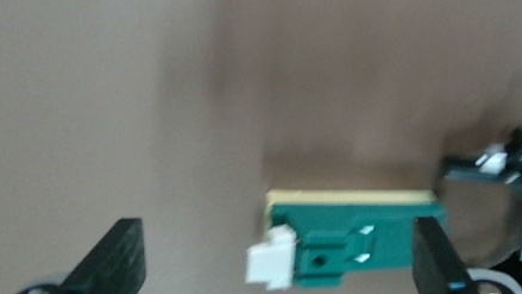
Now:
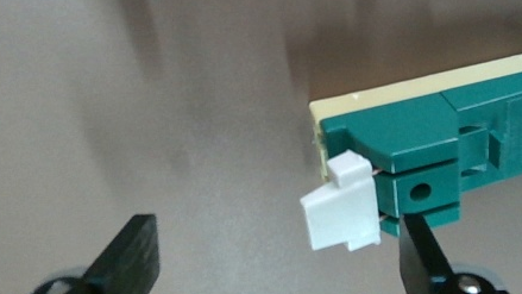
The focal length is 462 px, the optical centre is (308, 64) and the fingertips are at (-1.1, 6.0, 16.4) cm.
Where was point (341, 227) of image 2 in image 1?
[267, 272]
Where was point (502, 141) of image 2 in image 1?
[377, 242]
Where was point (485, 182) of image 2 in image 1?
[364, 268]
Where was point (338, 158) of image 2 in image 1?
[277, 228]
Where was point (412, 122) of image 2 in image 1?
[325, 216]
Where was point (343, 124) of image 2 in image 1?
[285, 208]
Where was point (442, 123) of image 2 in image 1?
[342, 221]
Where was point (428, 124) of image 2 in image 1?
[334, 220]
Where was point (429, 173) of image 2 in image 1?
[328, 251]
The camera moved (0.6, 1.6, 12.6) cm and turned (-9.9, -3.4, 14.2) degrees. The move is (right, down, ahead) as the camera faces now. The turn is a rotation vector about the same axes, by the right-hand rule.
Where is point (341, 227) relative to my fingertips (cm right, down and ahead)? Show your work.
Same point in image 1: (267, 272)
Lens distortion: small
With the camera's turn undone = (267, 272) rotated by (9.9, 3.4, -14.2) degrees = (336, 183)
Disparity in y = 183 - 227 = -44 px
Pixels from centre = 183 - 64 = 119 px
Depth = (focal length * move down - pixels from centre * move ahead) / disparity = (462 * 1.6 - 119 * 12.6) / (-44) = (739.2 - 1499.4) / (-44) = -760.2 / (-44) = 17.3 cm
Right of the camera = (x - centre x) * depth / focal length = (341 - 308) * 17.3 / 462 = 1.2 cm
Down from the camera = (y - centre y) * depth / focal length = (227 - 64) * 17.3 / 462 = 6.1 cm
From the fingertips = (right, down, depth) - fingertips = (1.2, 6.1, 17.3) - (-1.1, 6.0, 16.4) = (2.3, 0.1, 0.9) cm
Between the fingers? maybe
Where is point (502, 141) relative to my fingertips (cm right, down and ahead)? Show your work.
Same point in image 1: (377, 242)
Lens distortion: small
With the camera's turn undone = (377, 242) rotated by (9.9, 3.4, -14.2) degrees = (432, 133)
Disparity in x = 432 - 502 = -70 px
Pixels from centre = 432 - 308 = 124 px
Depth = (focal length * move right - pixels from centre * move ahead) / disparity = (462 * 0.6 - 124 * 12.6) / (-70) = (277.2 - 1562.4) / (-70) = -1285.2 / (-70) = 18.4 cm
Right of the camera = (x - centre x) * depth / focal length = (502 - 308) * 18.4 / 462 = 7.7 cm
Down from the camera = (y - centre y) * depth / focal length = (141 - 64) * 18.4 / 462 = 3.1 cm
From the fingertips = (right, down, depth) - fingertips = (7.7, 3.1, 18.4) - (-1.1, 6.0, 16.4) = (8.8, -2.9, 2.0) cm
Between the fingers? no
